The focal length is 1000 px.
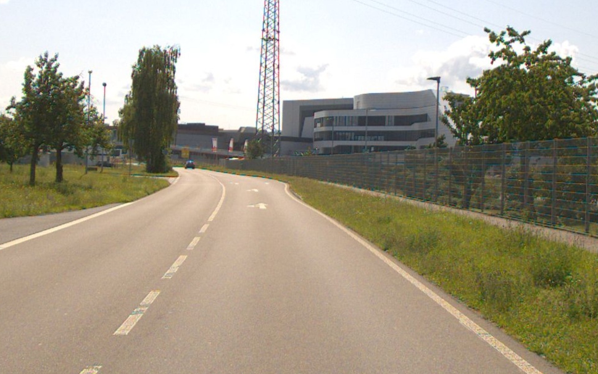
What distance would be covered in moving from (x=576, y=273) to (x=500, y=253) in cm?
347

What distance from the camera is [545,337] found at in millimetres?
8799

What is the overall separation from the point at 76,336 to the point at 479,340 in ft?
11.8

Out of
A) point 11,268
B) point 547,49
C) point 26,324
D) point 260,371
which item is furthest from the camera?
point 547,49

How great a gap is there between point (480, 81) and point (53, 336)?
3153 centimetres

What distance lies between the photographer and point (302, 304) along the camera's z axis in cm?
1101

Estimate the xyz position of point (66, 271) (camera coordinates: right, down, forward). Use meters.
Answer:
(-3.31, 1.15, 14.24)

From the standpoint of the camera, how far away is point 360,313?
34.6 ft

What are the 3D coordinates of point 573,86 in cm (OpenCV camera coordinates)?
(1006, -349, 3643)

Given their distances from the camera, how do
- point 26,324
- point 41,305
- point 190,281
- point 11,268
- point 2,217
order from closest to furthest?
point 26,324, point 41,305, point 190,281, point 11,268, point 2,217

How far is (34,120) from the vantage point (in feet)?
145

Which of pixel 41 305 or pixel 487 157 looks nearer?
pixel 41 305

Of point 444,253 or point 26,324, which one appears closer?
point 26,324

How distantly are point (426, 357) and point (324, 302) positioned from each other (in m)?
3.19

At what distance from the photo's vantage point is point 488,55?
33853 mm

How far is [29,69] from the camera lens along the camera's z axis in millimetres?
45238

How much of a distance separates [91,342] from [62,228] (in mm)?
15362

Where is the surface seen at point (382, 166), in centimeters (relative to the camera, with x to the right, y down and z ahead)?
(455, -106, 5403)

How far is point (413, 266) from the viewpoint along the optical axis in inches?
598

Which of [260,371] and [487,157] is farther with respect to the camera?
[487,157]

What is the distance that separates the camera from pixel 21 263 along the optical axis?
1519 cm

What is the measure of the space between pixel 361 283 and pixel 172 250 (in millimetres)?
5732

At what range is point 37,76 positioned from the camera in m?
45.7
